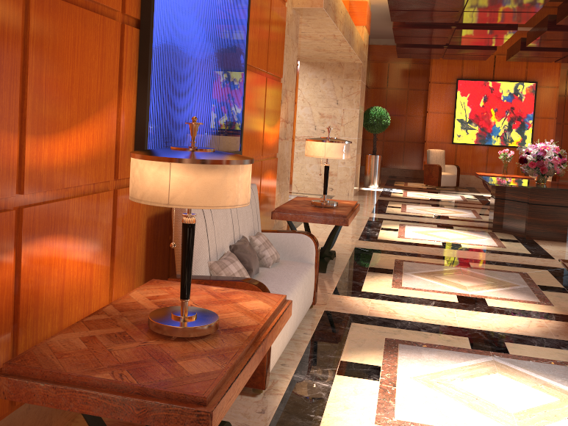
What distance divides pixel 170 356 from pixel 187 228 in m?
0.47

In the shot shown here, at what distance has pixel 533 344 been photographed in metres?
4.64

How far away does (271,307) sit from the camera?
9.44ft

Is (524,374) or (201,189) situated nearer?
(201,189)

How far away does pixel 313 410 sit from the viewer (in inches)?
131

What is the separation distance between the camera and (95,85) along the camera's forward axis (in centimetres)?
280

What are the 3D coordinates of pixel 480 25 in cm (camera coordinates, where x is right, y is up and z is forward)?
(352, 335, 1162)

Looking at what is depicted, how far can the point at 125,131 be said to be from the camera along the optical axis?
315 centimetres

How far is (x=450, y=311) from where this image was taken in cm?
530

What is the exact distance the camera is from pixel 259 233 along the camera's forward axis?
470cm

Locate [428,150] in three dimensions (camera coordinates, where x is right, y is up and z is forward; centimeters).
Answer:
(376, 163, 1713)

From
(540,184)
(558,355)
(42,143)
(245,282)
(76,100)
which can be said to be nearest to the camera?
(42,143)

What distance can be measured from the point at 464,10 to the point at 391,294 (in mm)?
5904

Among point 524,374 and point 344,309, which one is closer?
point 524,374

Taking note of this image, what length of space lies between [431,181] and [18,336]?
15.3 m

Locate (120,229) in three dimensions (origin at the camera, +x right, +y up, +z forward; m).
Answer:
(-0.81, -0.08, 3.21)

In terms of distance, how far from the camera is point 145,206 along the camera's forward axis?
11.5ft

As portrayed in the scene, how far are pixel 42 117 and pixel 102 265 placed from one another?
89 centimetres

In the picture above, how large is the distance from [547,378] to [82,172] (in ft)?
9.63

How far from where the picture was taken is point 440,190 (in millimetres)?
16155

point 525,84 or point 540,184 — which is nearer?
point 540,184

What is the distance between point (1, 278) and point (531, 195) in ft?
27.1

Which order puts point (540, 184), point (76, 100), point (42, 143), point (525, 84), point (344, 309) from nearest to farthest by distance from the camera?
point (42, 143) < point (76, 100) < point (344, 309) < point (540, 184) < point (525, 84)
